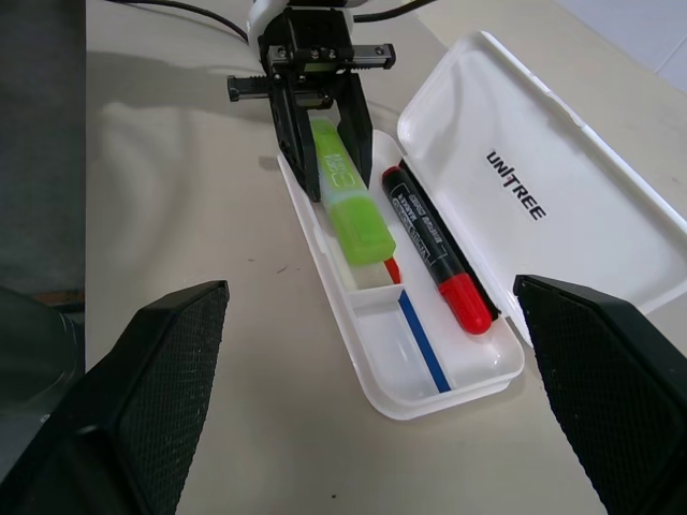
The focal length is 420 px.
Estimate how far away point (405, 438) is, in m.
0.193
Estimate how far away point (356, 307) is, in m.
0.230
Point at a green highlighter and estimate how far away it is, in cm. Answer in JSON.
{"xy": [363, 236], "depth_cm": 23.0}
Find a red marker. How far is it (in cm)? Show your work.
Location: (458, 292)
Endpoints: (423, 258), (448, 243)
Span in the image = √((448 − 423)² + (258 − 243)²) = 29 px
Real span ≈ 1.7 cm
Depth = focal length × real span ÷ span in the image = 420 × 1.7 ÷ 29 = 24.6 cm
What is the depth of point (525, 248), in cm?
23.8
